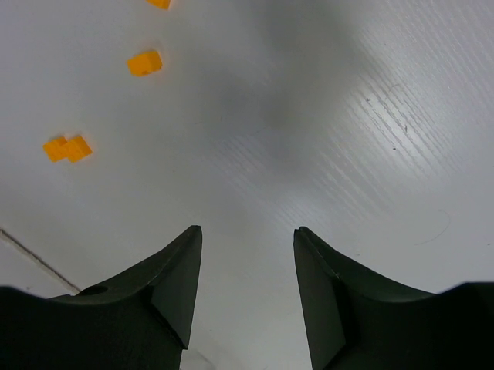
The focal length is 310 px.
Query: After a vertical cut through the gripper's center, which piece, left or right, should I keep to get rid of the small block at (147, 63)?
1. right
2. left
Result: 1.
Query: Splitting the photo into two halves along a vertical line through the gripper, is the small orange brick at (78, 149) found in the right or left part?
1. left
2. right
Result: 1.
